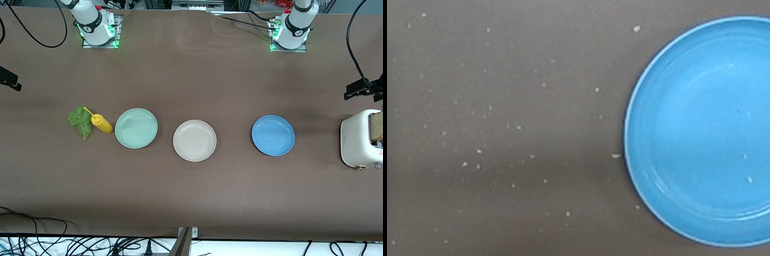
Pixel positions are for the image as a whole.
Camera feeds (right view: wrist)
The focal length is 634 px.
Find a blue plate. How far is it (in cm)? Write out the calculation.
Pixel: (739, 154)
Edges: (739, 17), (739, 247)
Apparent span = 247 - 17 = 230 px
True span ~ 20.0 cm
Distance from the camera = focal length * true span / apparent span = 634 * 20.0 / 230 = 55.1 cm
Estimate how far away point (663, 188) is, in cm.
55.9
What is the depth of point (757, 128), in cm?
55.6
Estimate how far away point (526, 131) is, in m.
0.552
